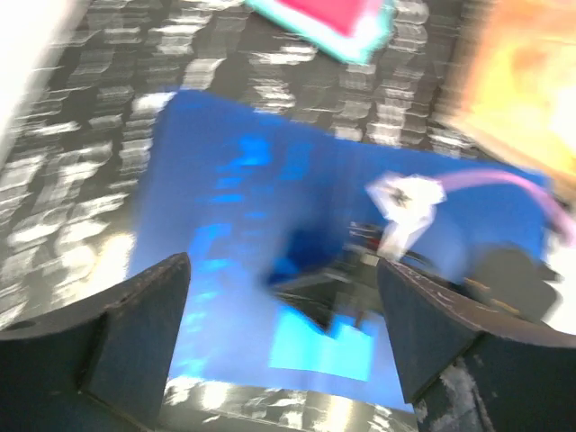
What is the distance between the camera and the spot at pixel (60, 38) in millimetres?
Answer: 365
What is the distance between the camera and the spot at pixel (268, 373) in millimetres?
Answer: 402
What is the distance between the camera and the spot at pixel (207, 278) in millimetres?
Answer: 390
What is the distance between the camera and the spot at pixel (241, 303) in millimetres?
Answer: 399
